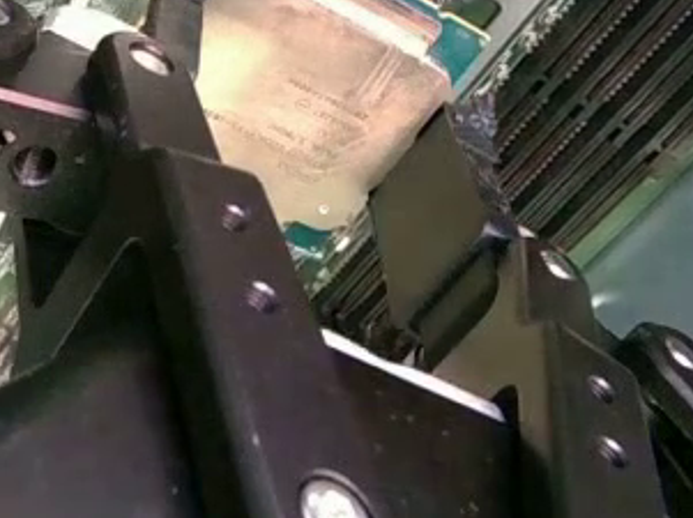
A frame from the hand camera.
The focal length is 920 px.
Which has the larger depth value, the spot at (505, 390) or the spot at (590, 134)?
the spot at (590, 134)
Which has the larger depth value, the spot at (330, 436) or the spot at (565, 337)?
the spot at (565, 337)
Which has the larger depth value, the spot at (392, 132) or the spot at (498, 325)?
the spot at (392, 132)
Give me the range from the camera to the spot at (259, 288). Use m.
roughly 0.079 m
